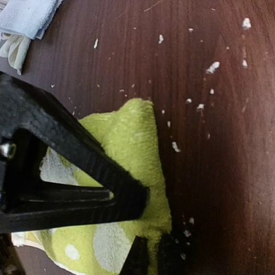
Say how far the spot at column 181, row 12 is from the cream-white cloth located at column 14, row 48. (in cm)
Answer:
The distance separating the spot at column 181, row 12 and the cream-white cloth located at column 14, row 48 is roughly 29.0 cm.
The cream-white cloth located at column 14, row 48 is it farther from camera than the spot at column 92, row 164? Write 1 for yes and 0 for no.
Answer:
1
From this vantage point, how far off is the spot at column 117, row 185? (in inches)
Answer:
The spot at column 117, row 185 sits 3.3 in from the camera.
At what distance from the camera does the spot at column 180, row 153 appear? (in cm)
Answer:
The spot at column 180, row 153 has a depth from the camera of 9.8 cm.
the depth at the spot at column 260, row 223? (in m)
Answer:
In camera coordinates, the spot at column 260, row 223 has a depth of 0.071 m.
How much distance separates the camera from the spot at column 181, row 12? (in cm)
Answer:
The spot at column 181, row 12 sits 10.3 cm from the camera.
